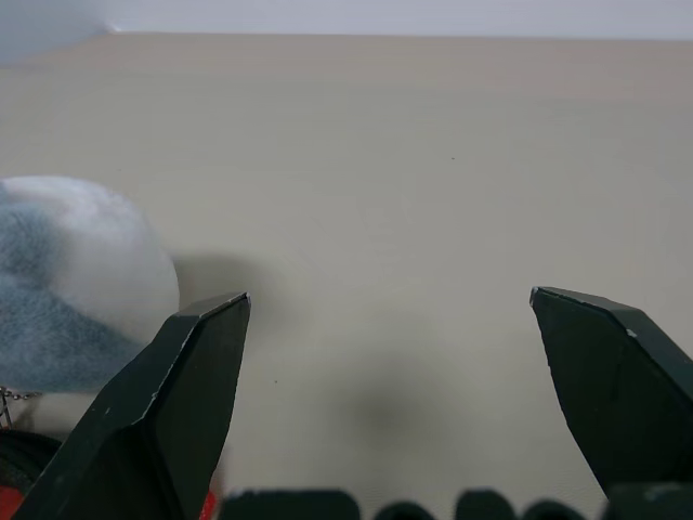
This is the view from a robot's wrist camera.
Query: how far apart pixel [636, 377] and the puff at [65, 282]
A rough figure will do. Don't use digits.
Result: Thirteen centimetres.
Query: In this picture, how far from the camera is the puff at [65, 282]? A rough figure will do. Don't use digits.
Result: Twelve centimetres.
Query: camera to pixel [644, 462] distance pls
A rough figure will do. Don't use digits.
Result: Seven centimetres.
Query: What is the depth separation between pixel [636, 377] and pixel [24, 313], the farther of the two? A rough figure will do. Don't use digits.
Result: Five centimetres.
